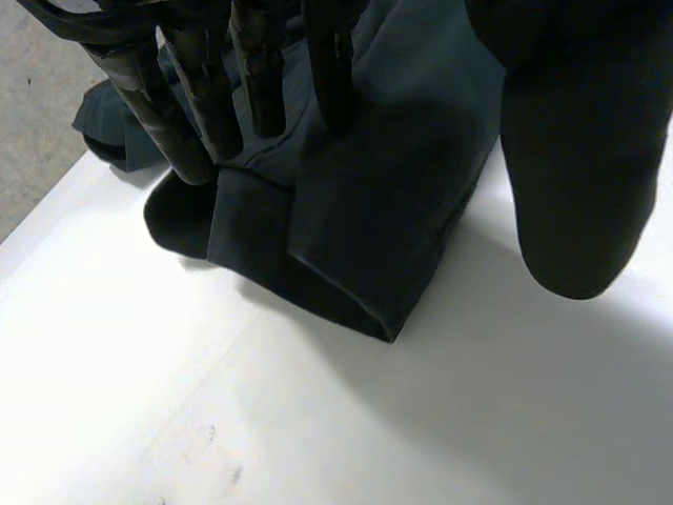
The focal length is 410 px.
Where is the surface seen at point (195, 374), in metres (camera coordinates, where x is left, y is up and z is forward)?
(0.073, -0.061, 0.212)

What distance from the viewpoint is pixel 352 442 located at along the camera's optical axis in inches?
6.20

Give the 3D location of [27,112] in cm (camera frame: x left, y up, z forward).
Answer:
(40.8, 19.0, 54.0)

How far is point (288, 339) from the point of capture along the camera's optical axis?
200 millimetres

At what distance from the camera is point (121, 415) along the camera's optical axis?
22.2 centimetres

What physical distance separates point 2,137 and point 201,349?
20.58 inches

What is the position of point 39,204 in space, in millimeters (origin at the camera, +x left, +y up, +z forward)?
(408, 70, 561)

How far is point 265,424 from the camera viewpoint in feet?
0.581

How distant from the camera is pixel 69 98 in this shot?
55.9 centimetres

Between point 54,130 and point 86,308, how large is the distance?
1.224ft

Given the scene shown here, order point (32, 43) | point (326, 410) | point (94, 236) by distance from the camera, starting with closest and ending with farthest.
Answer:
point (326, 410) → point (94, 236) → point (32, 43)

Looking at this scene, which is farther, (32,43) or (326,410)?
(32,43)

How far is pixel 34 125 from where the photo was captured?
1.800 feet

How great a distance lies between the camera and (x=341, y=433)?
0.161 m

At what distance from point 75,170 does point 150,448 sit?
49.2 cm

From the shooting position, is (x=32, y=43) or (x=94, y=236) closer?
(x=94, y=236)

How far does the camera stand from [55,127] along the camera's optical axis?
56.3cm

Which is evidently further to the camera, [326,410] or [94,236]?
[94,236]

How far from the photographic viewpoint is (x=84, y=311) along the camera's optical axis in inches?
12.76

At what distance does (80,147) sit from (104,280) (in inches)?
13.76

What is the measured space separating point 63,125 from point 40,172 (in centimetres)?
7.3

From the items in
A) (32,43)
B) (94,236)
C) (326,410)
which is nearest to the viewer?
(326,410)

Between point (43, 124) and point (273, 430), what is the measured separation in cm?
58.8
